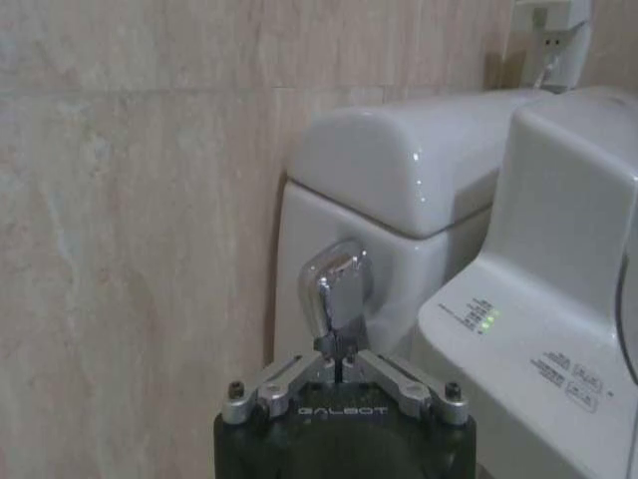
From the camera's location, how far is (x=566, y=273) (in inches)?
7.53

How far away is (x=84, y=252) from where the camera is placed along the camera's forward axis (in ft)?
0.81

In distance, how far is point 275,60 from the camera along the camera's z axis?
325 millimetres

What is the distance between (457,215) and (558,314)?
90 mm

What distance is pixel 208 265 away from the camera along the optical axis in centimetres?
32.6

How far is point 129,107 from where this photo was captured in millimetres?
246

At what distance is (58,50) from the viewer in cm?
21.2

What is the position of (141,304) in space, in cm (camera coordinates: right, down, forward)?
(-16.1, 3.9, 28.8)

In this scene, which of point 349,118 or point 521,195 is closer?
point 521,195

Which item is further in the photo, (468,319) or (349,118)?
(349,118)

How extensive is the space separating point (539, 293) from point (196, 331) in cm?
30.0

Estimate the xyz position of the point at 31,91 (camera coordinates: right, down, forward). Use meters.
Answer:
(-0.187, -0.075, 0.207)

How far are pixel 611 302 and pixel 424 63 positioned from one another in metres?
0.42

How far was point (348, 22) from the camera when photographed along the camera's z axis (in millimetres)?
382

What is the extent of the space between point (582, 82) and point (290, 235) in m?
0.69

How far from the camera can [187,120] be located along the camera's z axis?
279mm

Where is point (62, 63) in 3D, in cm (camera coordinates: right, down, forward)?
(-17.3, -9.1, 21.4)

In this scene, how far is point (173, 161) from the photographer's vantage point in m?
0.28

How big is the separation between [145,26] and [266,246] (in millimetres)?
194

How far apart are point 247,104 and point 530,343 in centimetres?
27.3

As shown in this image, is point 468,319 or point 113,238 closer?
point 468,319
